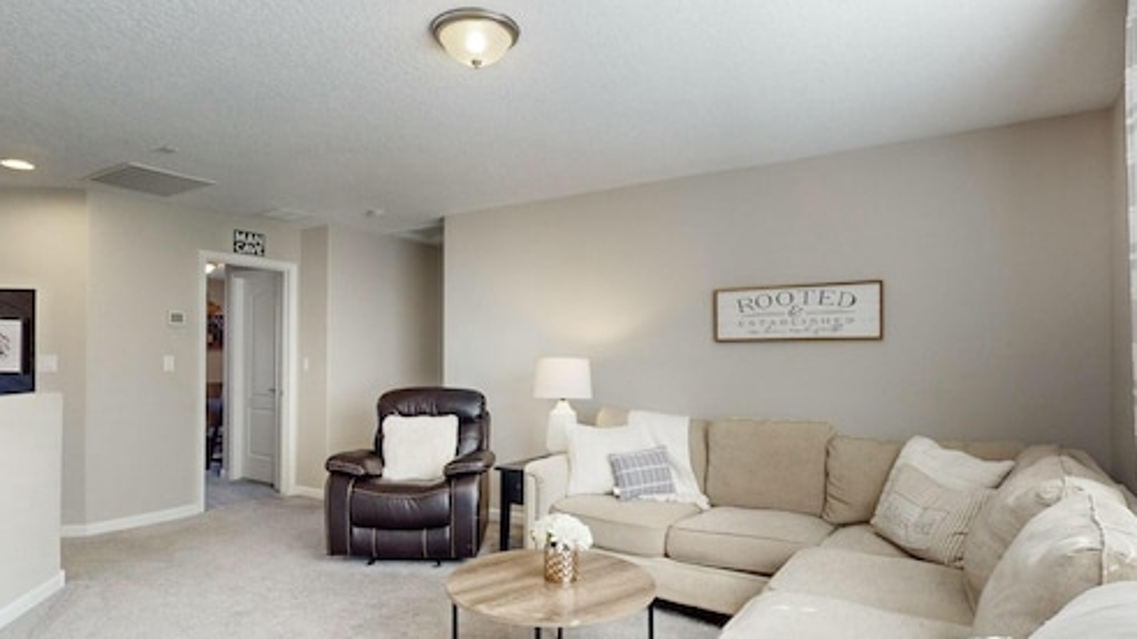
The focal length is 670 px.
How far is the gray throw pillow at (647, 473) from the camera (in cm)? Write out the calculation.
Endpoints: (612, 480), (673, 471)
Actual size ≈ 34.2 cm
Apparent size = √((673 − 612)² + (480 − 471)²) = 62 px
Distance from the camera = focal length × actual size ÷ apparent size = 670 × 34.2 ÷ 62 = 369.6 cm
